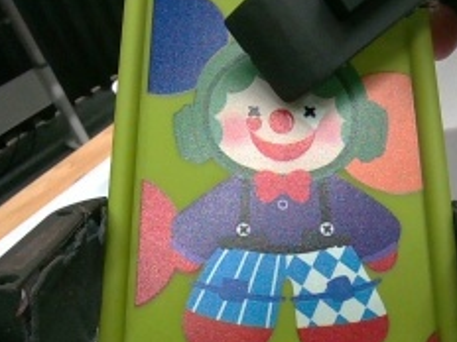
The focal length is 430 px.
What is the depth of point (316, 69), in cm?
9.2
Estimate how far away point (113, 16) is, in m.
2.35
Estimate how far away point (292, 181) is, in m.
0.09
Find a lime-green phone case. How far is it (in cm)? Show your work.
Location: (280, 341)
Edges: (109, 210), (450, 210)
Size in pixels = 450 - 109 = 341 px
Real size ~ 6.7 cm
Depth = focal length * real size / size in pixels = 430 * 6.7 / 341 = 8.4 cm
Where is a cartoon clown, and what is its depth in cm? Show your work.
Location: (286, 225)
Edges: (197, 198), (396, 221)
Size in pixels = sqrt((396 - 197)**2 + (221 - 198)**2) = 200 px
Real size ~ 4.0 cm
Depth = focal length * real size / size in pixels = 430 * 4.0 / 200 = 8.6 cm
